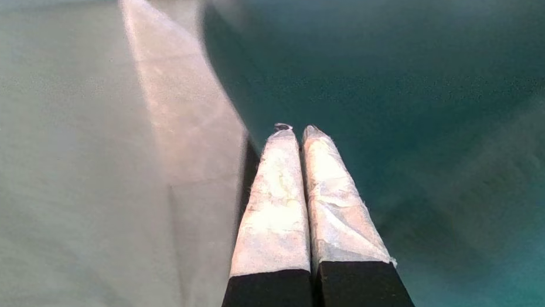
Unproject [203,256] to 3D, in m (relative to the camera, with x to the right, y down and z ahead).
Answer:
(-0.154, 0.230, 0.840)

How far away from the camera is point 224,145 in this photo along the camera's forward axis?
110.8 cm

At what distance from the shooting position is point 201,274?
809mm

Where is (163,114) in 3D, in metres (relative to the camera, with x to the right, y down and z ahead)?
(-0.341, -0.121, 1.195)

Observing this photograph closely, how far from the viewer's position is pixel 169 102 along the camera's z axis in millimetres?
1242

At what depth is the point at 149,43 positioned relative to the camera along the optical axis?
4.963 ft

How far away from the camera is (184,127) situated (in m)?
1.154

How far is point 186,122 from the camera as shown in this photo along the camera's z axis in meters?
1.173

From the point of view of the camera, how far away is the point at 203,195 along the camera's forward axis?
0.967 metres

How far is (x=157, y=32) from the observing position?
1.581m

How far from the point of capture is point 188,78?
4.430 feet
